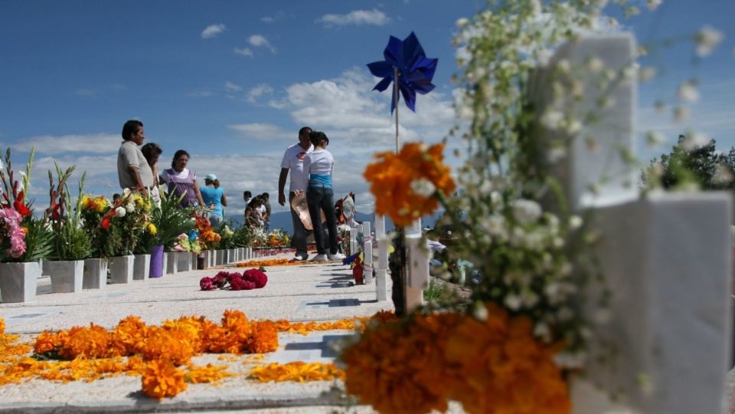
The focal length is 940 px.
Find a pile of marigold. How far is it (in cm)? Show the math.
Pixel: (409, 182)
Opposite edges: (375, 202), (443, 158)
Span in pixels = √((443 − 375)² + (202 − 158)²) = 81 px
Physical span ≈ 10.9 cm
Distance from the camera = focal length × physical span ÷ span in pixels = 940 × 10.9 ÷ 81 = 126.5 cm
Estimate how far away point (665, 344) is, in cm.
108.7
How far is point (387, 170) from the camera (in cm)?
125.8
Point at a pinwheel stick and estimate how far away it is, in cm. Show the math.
Pixel: (396, 100)
Opposite edges: (395, 67), (396, 153)
Span in pixels = √((396 − 395)² + (153 − 67)²) = 86 px
Physical span ≈ 19.1 cm
Distance from the camera = focal length × physical span ÷ span in pixels = 940 × 19.1 ÷ 86 = 208.8 cm
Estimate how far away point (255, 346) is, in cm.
186.1
